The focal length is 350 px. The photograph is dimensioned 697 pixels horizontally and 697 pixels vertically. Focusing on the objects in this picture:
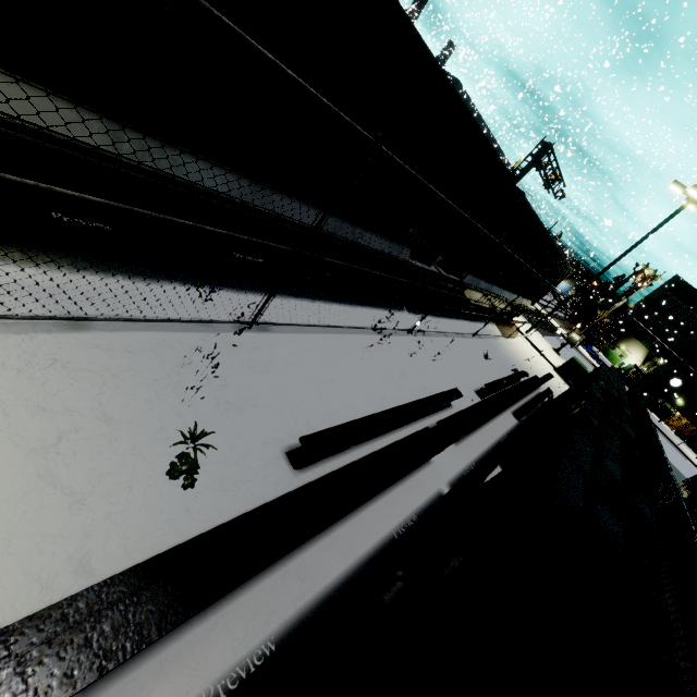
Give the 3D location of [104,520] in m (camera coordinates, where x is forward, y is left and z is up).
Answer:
(2.70, 1.89, -1.33)

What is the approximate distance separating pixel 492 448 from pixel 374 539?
4.78 metres

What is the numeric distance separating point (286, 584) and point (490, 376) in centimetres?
991

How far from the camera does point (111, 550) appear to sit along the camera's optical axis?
2.61 metres

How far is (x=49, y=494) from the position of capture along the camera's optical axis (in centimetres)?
261

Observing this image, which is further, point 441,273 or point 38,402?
point 441,273

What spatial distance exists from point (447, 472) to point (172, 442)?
14.9ft

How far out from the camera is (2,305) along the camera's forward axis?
309cm

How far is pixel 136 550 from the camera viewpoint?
8.88 feet

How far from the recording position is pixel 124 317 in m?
4.01

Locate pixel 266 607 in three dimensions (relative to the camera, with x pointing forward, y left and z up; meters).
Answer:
(2.98, 0.70, -2.21)

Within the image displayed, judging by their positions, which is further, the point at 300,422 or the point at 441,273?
the point at 441,273

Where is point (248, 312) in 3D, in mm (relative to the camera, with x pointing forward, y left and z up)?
(4941, 1413, 517)

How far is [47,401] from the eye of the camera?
3.01 m

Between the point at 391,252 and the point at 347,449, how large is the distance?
13.9 ft

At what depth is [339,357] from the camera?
253 inches

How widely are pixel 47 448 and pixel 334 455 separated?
299 centimetres

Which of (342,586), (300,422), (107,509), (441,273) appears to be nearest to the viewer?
(107,509)

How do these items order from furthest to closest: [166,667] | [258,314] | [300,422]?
[258,314], [300,422], [166,667]

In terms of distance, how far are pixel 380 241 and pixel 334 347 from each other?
229 cm

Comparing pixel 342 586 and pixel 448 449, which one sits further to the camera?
pixel 448 449

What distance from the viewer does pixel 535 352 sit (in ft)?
65.4

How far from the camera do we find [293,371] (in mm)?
5340
